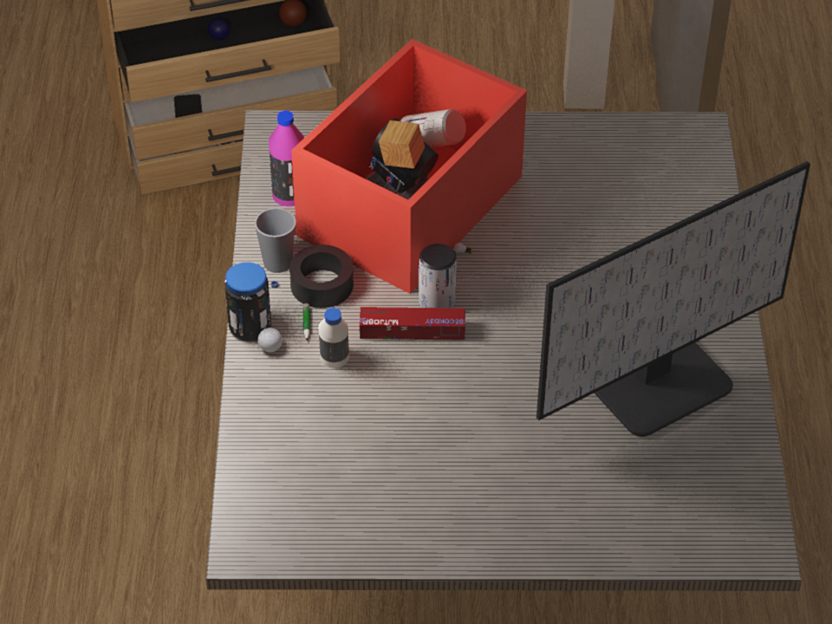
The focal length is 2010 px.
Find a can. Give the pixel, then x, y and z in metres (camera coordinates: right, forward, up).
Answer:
[439, 126], at (0.044, 3.756, 0.345)

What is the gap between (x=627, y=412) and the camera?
11.417ft

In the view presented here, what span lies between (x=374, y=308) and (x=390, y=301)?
0.230 feet

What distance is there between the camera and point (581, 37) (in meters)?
5.046

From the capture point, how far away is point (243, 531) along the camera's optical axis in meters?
3.316

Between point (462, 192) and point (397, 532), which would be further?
point (462, 192)

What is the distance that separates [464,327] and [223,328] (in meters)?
1.237

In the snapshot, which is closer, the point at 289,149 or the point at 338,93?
the point at 289,149

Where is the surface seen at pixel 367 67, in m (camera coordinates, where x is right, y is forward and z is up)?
(-0.130, 5.333, 0.649)

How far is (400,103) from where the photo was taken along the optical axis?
12.733 ft

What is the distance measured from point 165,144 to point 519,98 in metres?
1.428

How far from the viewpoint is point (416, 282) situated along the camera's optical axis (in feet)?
12.085

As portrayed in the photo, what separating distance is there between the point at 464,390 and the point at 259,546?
0.480m

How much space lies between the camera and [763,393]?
11.566 feet

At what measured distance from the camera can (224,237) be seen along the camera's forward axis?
16.069 ft

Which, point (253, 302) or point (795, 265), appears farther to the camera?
point (795, 265)

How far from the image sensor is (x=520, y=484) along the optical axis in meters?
3.386

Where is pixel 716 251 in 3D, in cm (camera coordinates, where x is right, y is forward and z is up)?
(50.0, 335.1, 10.0)
